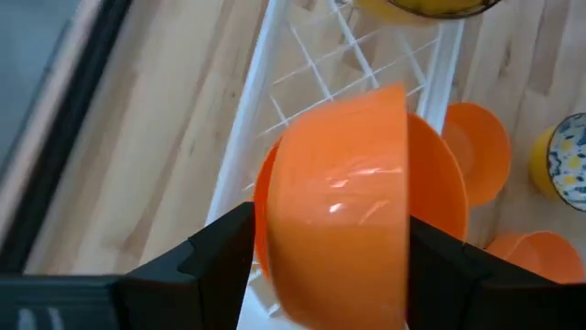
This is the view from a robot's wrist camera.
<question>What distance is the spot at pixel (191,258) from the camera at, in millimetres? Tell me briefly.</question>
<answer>The spot at pixel (191,258) sits 64 millimetres from the camera.</answer>
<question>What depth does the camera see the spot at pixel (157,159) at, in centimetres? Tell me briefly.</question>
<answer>The spot at pixel (157,159) lies at roughly 30.9 centimetres from the camera.</answer>
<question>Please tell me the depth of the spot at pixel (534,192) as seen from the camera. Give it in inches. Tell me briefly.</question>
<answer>Relative to the camera, the spot at pixel (534,192) sits at a depth of 16.0 inches.</answer>
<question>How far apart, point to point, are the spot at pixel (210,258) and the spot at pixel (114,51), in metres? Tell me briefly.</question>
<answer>The distance from the spot at pixel (210,258) to the spot at pixel (114,51) is 0.326 metres.</answer>
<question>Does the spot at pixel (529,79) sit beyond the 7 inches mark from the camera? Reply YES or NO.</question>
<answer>YES</answer>
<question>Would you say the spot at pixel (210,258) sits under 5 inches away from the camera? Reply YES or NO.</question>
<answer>YES</answer>
